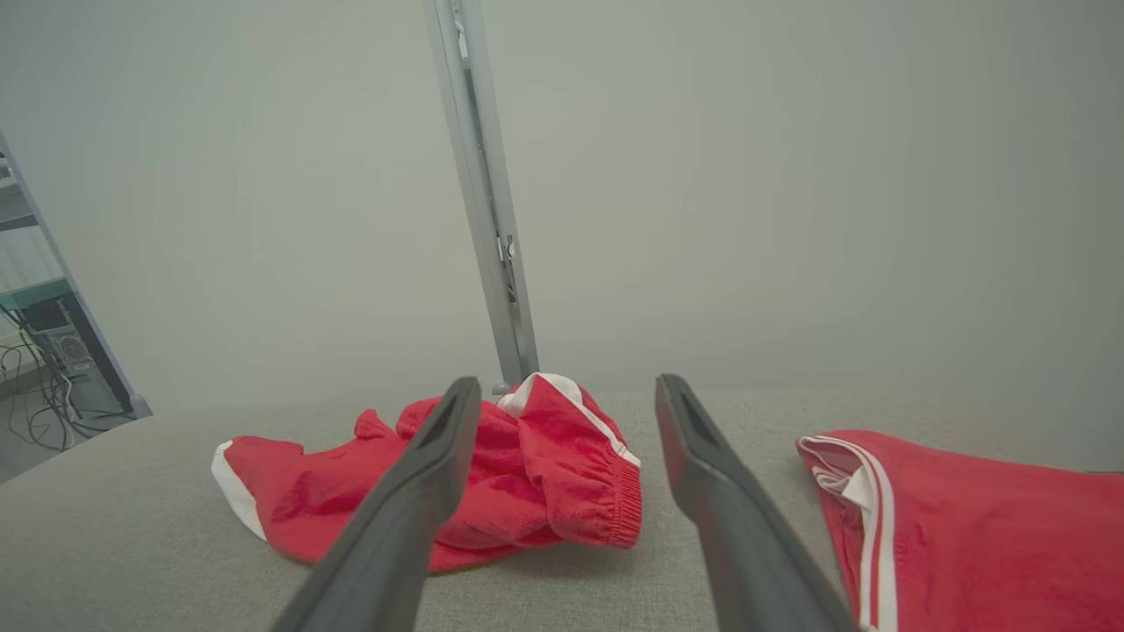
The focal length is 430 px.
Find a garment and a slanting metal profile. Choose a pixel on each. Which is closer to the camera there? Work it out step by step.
Garment: pixel (551, 490), depth ≈ 21.8 cm
Slanting metal profile: pixel (493, 262), depth ≈ 71.5 cm
Depths: 21.8 < 71.5
Closer to the camera: garment
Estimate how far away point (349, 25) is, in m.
0.626
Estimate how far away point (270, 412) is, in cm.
51.7
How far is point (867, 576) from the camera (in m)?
0.199
